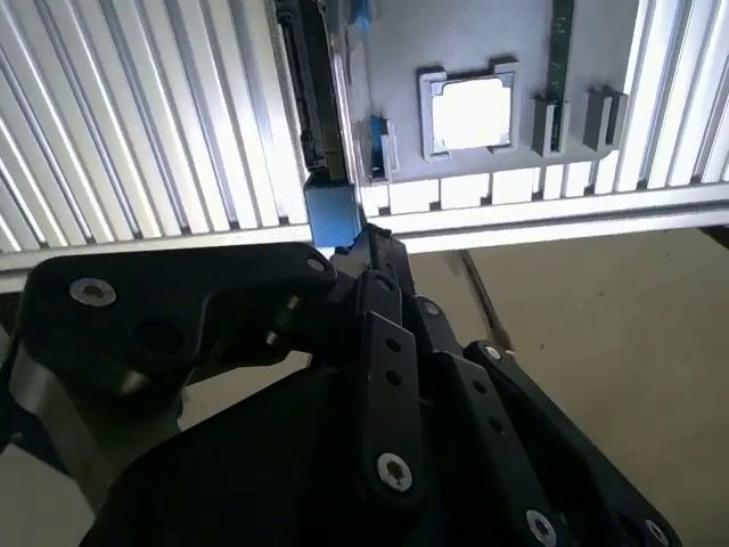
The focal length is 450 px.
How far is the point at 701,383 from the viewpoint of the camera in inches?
60.36

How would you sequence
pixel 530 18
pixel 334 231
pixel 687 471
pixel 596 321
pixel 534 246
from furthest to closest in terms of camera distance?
pixel 687 471 > pixel 596 321 > pixel 534 246 > pixel 530 18 > pixel 334 231

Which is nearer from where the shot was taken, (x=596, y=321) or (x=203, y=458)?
(x=203, y=458)

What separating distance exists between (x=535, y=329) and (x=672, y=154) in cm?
117.3

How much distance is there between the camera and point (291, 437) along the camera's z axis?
72mm

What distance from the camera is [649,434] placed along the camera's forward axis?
1665mm

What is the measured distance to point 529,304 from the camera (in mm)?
1374

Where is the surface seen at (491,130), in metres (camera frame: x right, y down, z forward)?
(0.085, -0.093, 0.297)

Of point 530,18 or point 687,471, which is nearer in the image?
point 530,18

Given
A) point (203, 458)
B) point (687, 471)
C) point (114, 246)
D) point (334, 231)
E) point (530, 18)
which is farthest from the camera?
point (687, 471)

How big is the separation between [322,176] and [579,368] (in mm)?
1570

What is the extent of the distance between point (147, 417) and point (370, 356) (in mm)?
40

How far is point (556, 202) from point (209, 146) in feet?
0.869

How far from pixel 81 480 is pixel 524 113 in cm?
31.3

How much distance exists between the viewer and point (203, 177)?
0.339m

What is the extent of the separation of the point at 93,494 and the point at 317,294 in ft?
0.195

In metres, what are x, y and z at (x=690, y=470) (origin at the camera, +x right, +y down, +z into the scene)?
(1.294, 0.784, 1.759)

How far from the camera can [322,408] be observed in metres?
0.081

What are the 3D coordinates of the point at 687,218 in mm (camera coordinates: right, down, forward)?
(254, -41, 349)

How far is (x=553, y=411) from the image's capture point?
10.3 centimetres

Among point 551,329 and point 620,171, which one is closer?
point 620,171

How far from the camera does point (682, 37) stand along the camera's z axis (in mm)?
287

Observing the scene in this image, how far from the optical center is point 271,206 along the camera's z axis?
0.351m
